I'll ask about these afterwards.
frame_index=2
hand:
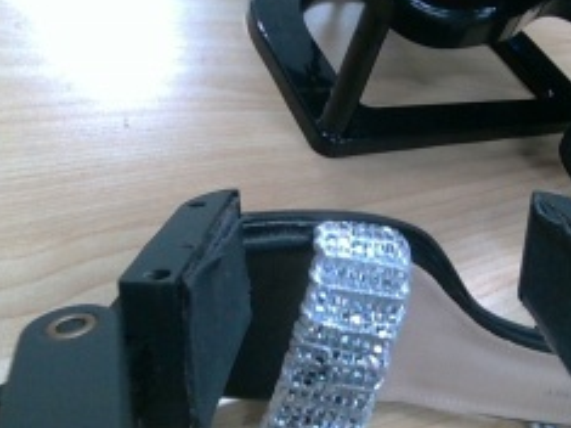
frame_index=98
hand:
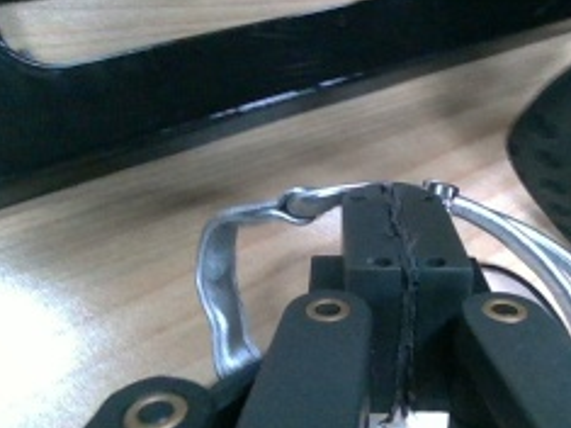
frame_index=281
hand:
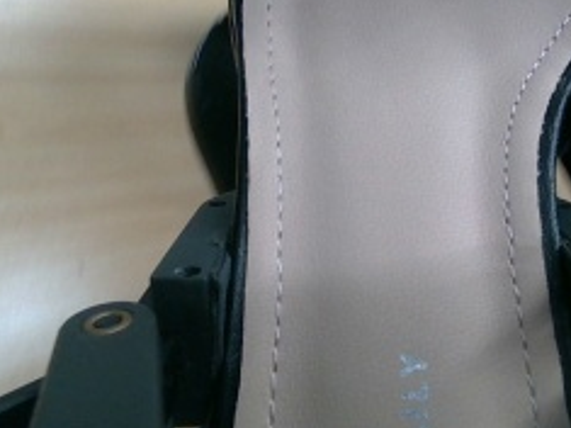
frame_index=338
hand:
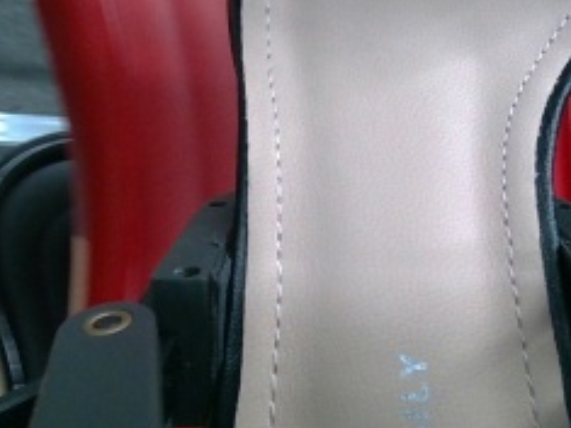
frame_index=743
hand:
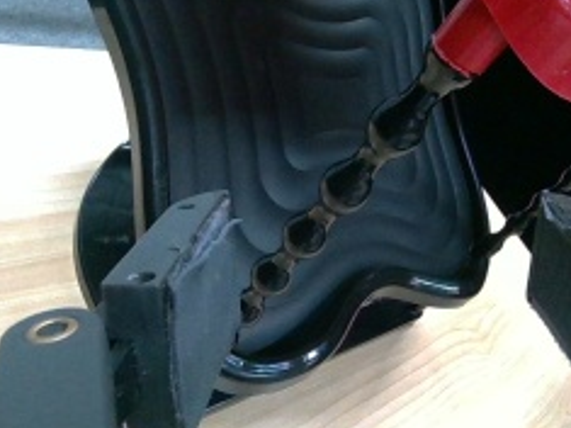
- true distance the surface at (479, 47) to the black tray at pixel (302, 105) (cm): 21.1
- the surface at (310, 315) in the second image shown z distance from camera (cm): 7.7
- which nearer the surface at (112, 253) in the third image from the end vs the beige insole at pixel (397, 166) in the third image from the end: beige insole at pixel (397, 166) in the third image from the end
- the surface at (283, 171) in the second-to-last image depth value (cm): 9.4
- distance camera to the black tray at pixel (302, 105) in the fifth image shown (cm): 32.9
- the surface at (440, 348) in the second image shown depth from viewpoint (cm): 8.5
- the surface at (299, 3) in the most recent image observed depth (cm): 33.7
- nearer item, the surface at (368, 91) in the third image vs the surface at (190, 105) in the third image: surface at (368, 91) in the third image
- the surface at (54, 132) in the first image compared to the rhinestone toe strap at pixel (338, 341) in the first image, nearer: rhinestone toe strap at pixel (338, 341) in the first image
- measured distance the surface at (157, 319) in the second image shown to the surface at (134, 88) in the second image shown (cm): 6.4
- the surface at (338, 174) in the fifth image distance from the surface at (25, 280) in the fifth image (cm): 26.2
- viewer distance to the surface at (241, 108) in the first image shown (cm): 32.7
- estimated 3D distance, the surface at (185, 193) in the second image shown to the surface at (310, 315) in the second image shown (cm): 8.9
